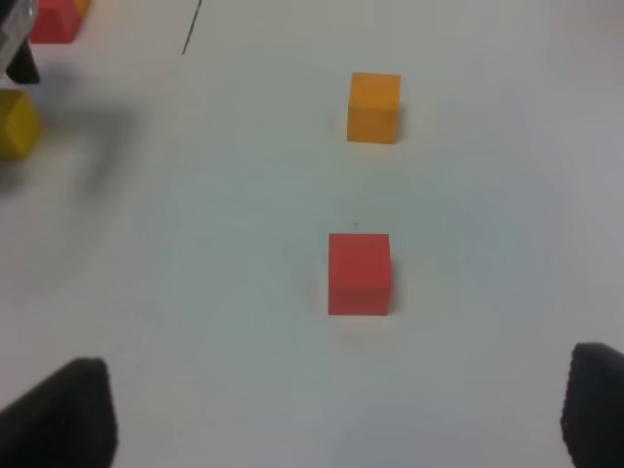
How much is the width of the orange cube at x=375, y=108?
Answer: Around 4.0 cm
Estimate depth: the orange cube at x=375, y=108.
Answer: Around 47.5 cm
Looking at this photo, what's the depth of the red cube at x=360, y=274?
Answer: Around 37.1 cm
